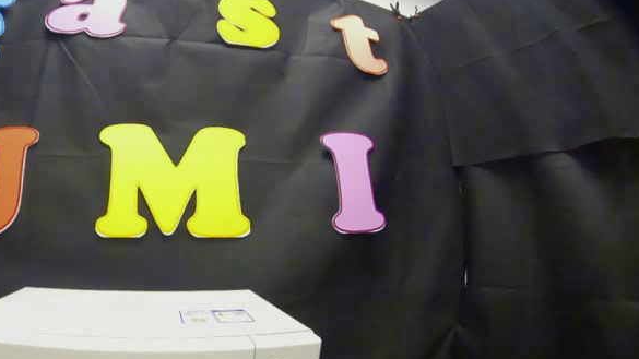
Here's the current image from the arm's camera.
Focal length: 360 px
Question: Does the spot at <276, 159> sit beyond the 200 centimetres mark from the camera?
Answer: No

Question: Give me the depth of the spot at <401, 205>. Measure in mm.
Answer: Its depth is about 940 millimetres.

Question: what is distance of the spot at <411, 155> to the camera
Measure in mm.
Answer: The depth is 1010 millimetres.

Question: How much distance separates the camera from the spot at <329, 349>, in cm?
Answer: About 75.6 centimetres from the camera.

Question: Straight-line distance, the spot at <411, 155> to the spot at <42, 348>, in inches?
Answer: roughly 39.1 inches

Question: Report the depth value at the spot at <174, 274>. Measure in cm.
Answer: Roughly 65.5 centimetres.

